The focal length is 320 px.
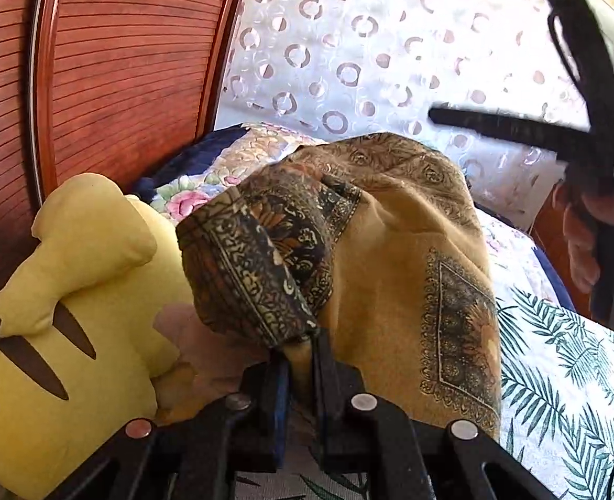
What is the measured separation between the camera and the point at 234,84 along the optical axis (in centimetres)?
177.2

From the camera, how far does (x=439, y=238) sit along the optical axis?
18.0 centimetres

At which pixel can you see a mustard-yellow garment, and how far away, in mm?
(394, 245), 171 mm

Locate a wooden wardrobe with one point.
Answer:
(48, 65)

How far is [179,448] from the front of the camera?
63 millimetres

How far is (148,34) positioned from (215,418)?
0.760m

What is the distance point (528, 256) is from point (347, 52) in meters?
1.387

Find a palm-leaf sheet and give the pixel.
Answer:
(573,407)

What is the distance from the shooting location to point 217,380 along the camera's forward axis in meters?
0.127

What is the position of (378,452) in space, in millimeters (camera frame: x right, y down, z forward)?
(16, 44, 60)

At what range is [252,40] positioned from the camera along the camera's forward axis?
1.597 meters

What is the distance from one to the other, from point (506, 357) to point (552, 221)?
2042 mm

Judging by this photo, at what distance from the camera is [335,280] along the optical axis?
141mm

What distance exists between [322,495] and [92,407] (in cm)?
22.0

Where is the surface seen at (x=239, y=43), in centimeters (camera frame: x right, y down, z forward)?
(-39.5, -123.4, 161.8)

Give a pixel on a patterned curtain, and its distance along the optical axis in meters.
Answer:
[390,13], 1.383 meters

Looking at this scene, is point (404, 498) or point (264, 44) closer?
point (404, 498)

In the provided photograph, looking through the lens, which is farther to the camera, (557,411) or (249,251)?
(557,411)

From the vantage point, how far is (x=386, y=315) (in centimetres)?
13.5

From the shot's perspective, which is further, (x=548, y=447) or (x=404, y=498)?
(x=548, y=447)

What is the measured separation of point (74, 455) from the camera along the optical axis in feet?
0.575

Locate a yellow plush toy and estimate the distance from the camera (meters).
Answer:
(65, 307), 0.237 meters
